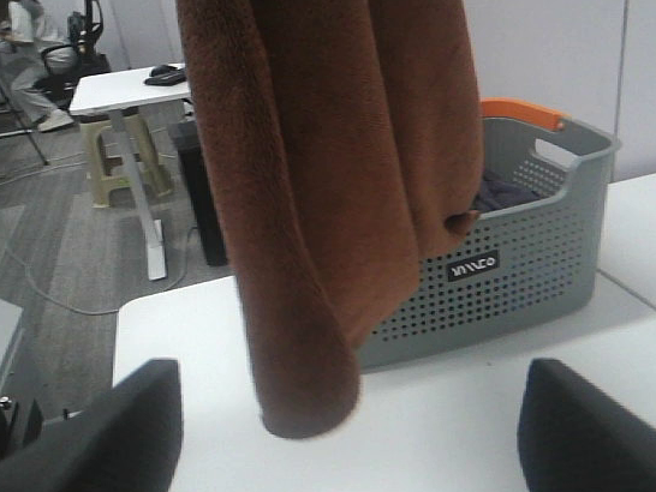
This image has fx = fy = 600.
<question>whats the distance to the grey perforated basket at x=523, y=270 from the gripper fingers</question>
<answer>43.8 centimetres</answer>
